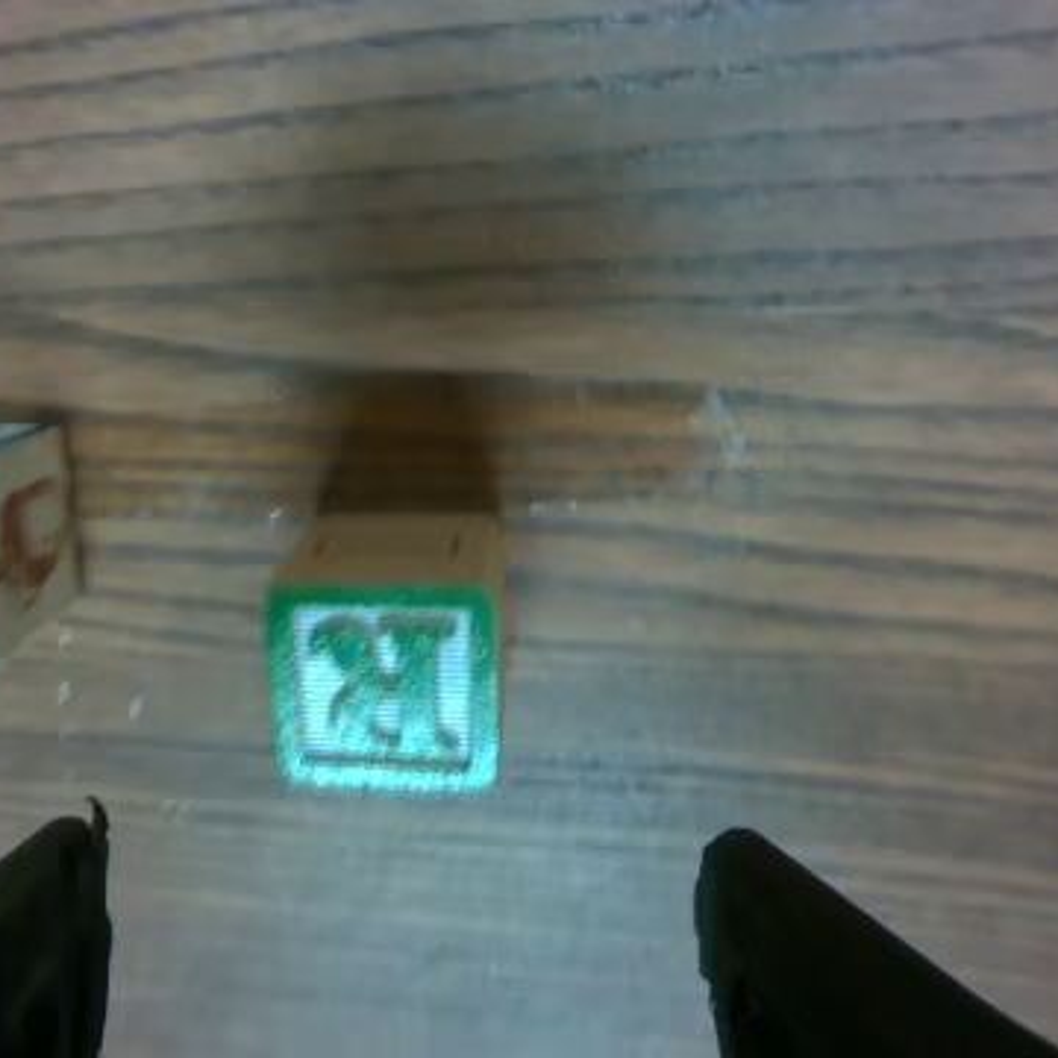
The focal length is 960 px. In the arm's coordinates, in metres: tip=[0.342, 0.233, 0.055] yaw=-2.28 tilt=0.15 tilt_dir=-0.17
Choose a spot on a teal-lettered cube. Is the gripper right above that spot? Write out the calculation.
Teal-lettered cube: at (386, 589)
Going straight down, the gripper lands at: (443, 728)
Error right in the image ≈ -0.007 m
Error up in the image ≈ 0.019 m
Image right, in the arm's axes = (cos(yaw), sin(yaw)) = (cos(-2.28), sin(-2.28)) = (-0.651, -0.759)
Image up, in the arm's axes = (-sin(yaw), cos(yaw)) = (0.759, -0.651)
Move = error right × image right + error up × image up = -0.007 × (-0.651, -0.759) + 0.019 × (0.759, -0.651) = (0.019, -0.007) m
New position = tip + move = (0.342, 0.233) + (0.019, -0.007) = (0.361, 0.226) m
Length of the move = √(0.019² + (-0.007)²) = 0.02025 m
Lined up (within 0.02 m)? 0.02025 ≥ 0.02, so no
